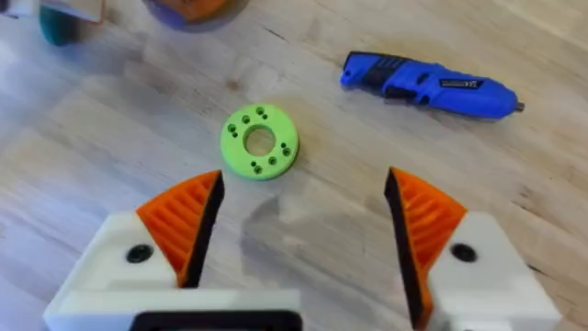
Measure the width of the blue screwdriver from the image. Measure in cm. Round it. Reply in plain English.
Width-wise, the blue screwdriver comes in at 5 centimeters.

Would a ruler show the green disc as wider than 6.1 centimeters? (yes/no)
Yes.

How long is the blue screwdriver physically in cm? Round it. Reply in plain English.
Taking its longest dimension, the blue screwdriver measures about 21 centimeters.

